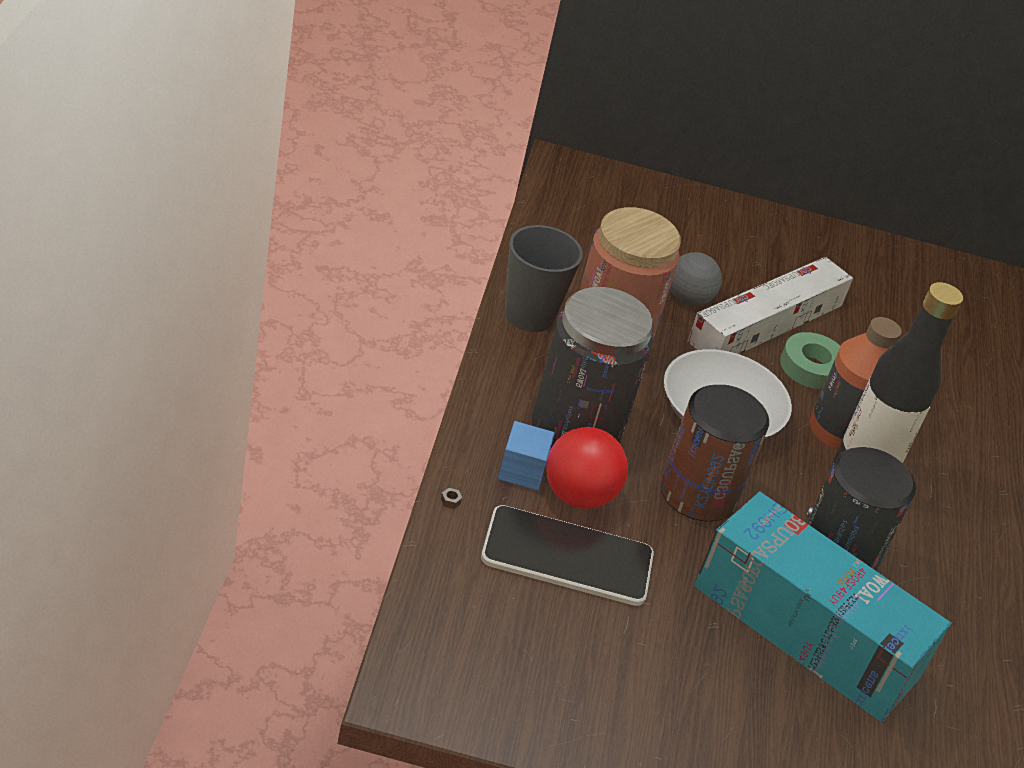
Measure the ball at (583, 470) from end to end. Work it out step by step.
Actual span ≈ 7.2 cm
Opposite edges: (558, 496), (615, 439)
Span in the image = √((615 − 558)² + (496 − 439)²) = 81 px
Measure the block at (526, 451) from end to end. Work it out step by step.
Actual span ≈ 5.3 cm
Opposite edges: (517, 484), (533, 427)
Span in the image = √((533 − 517)² + (484 − 427)²) = 59 px
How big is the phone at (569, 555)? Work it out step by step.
Actual span ≈ 14.6 cm
Opposite edges: (487, 533), (649, 577)
Span in the image = √((649 − 487)² + (577 − 533)²) = 168 px
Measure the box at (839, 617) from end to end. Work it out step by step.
Actual span ≈ 20.3 cm
Opposite edges: (718, 529), (920, 676)
Span in the image = √((920 − 718)² + (676 − 529)²) = 250 px
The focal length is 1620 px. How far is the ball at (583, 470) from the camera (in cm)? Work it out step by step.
Distance from the camera = focal length × actual span ÷ span in the image = 1620 × 7.2 ÷ 81 = 144.0 cm
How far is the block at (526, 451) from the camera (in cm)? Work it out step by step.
Distance from the camera = focal length × actual span ÷ span in the image = 1620 × 5.3 ÷ 59 = 145.5 cm
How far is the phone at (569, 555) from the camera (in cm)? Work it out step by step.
Distance from the camera = focal length × actual span ÷ span in the image = 1620 × 14.6 ÷ 168 = 140.8 cm
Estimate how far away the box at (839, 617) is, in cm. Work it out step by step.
Distance from the camera = focal length × actual span ÷ span in the image = 1620 × 20.3 ÷ 250 = 131.5 cm
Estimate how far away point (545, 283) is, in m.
1.587
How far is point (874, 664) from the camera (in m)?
1.325
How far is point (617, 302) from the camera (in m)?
1.466
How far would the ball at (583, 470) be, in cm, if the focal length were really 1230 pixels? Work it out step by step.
Distance from the camera = focal length × actual span ÷ span in the image = 1230 × 7.2 ÷ 81 = 109.3 cm
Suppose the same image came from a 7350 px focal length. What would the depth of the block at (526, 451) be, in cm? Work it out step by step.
Distance from the camera = focal length × actual span ÷ span in the image = 7350 × 5.3 ÷ 59 = 660.3 cm
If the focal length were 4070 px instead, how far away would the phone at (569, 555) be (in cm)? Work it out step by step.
Distance from the camera = focal length × actual span ÷ span in the image = 4070 × 14.6 ÷ 168 = 353.7 cm
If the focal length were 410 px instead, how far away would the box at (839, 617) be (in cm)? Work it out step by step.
Distance from the camera = focal length × actual span ÷ span in the image = 410 × 20.3 ÷ 250 = 33.3 cm
